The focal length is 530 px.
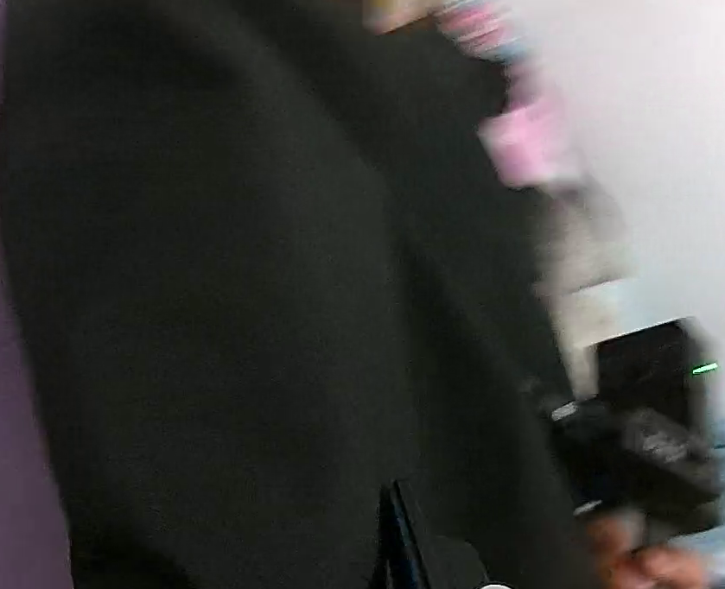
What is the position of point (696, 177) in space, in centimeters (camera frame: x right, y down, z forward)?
(89.1, -34.1, 120.1)

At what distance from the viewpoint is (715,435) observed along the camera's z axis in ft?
4.917

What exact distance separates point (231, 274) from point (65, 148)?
53mm

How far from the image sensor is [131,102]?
11.2cm

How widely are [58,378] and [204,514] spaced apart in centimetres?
3.9

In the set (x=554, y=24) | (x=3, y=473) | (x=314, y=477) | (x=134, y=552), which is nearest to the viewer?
(x=134, y=552)

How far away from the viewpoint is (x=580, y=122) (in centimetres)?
122.8

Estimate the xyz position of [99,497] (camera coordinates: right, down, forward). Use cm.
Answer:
(-4.6, 3.5, 8.1)

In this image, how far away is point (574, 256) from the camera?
2.255 feet

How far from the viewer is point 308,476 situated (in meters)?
0.104

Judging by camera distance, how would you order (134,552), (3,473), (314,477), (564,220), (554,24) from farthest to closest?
(554,24) → (564,220) → (3,473) → (314,477) → (134,552)

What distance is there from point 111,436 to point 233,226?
0.049 meters

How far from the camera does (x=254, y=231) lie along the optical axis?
0.110 m

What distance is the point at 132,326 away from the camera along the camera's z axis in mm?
95

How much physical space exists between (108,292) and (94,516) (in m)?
0.043

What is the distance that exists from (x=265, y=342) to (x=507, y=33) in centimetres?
113.2

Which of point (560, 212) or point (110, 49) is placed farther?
point (560, 212)

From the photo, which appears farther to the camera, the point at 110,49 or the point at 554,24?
the point at 554,24

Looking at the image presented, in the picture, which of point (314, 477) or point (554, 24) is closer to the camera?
point (314, 477)

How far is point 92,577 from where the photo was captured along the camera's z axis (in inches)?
3.02

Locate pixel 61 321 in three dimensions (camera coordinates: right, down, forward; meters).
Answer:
(-0.059, 0.004, 0.093)

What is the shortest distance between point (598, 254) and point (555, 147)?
1.577 feet

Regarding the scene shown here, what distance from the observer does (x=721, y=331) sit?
1384 millimetres
